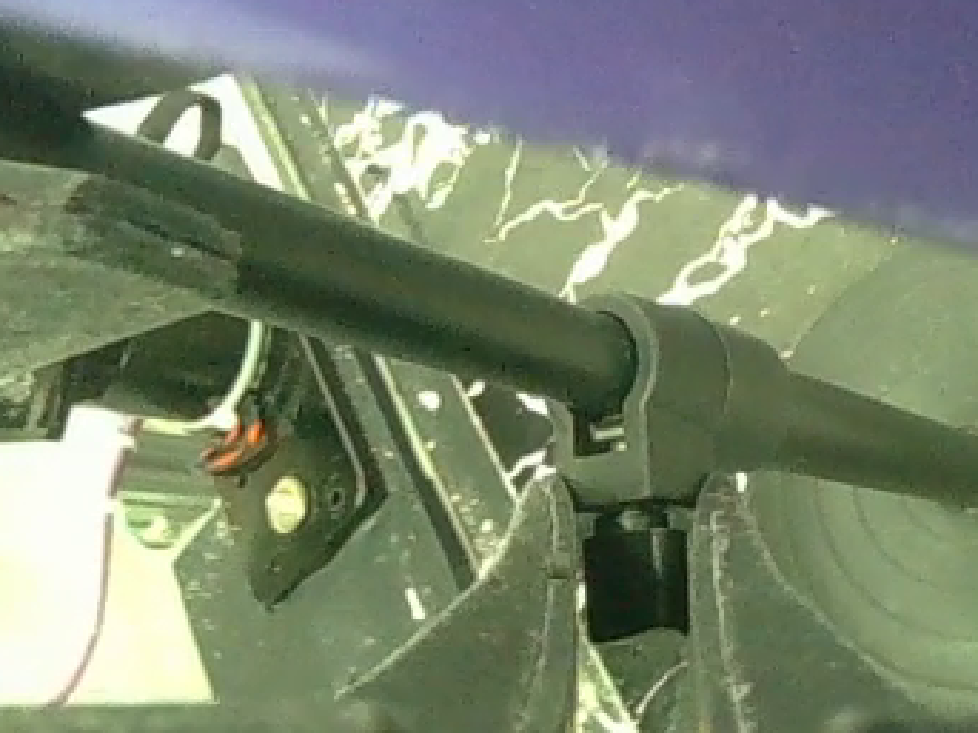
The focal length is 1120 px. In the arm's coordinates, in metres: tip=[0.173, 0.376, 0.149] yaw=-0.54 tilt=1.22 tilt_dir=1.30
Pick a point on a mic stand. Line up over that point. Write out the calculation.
Mic stand: at (429, 309)
Going straight down, the gripper lands at: (643, 510)
Gap right in the image ≈ 0.010 m, ignoring height (the point only appears left of the landing spot because of the viewpoint)
Gap up in the image ≈ 0.013 m
Image right, in the arm's axes = (cos(yaw), sin(yaw)) = (cos(-0.54), sin(-0.54)) = (0.858, -0.514)
Image up, in the arm's axes = (-sin(yaw), cos(yaw)) = (0.514, 0.858)
Move = gap right * image right + gap up * image up = 0.010 * (0.858, -0.514) + 0.013 * (0.514, 0.858) = (0.015, 0.006) m
Target = tip + move = (0.173, 0.376) + (0.015, 0.006) = (0.188, 0.382) m
Length of the move = sqrt(0.015^2 + 0.006^2) = 0.016 m
Lined up before moving (within 0.02 m)? 0.016 < 0.02, so yes
